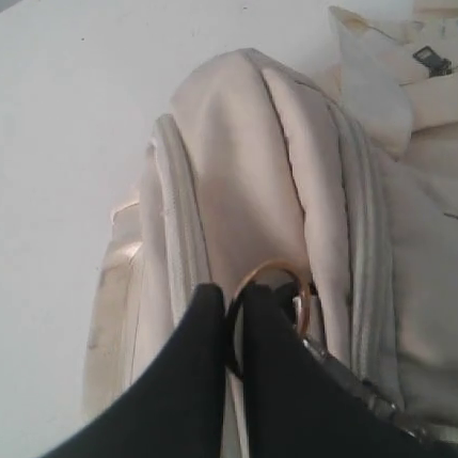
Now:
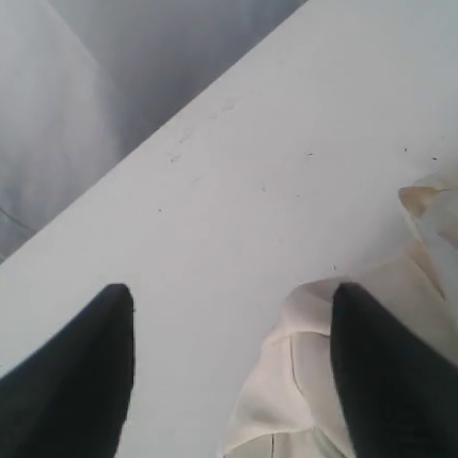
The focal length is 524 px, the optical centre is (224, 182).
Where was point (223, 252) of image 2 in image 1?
[146, 89]
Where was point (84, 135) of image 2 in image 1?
out of view
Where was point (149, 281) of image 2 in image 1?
[66, 108]
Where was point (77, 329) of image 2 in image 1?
on the gripper
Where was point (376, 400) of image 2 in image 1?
on the gripper
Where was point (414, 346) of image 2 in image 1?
on the gripper
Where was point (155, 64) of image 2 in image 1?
out of view
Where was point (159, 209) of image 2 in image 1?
[84, 42]
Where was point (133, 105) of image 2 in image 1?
out of view
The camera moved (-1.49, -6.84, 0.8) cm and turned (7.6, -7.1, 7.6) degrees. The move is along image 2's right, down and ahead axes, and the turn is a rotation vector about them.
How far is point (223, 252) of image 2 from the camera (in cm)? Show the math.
Match in image 1: (146, 89)
Lens distortion: small
Without the rotation = (146, 89) rotated by (-7.6, 7.1, -7.6) degrees = (205, 167)
Parallax in y = 167 − 252 = -85 px
Pixels from centre = 167 − 182 = -15 px
Depth = (focal length × move down − pixels from centre × move ahead) / parallax = (524 × (-6.84) − (-15) × 0.8) / (-85) = (-3584.16 − (-12)) / (-85) = -3572.16 / (-85) = 42.0 cm
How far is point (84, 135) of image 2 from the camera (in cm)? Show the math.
Match in image 1: out of view, so can't triangulate
Estimated depth ≈ 51.4 cm
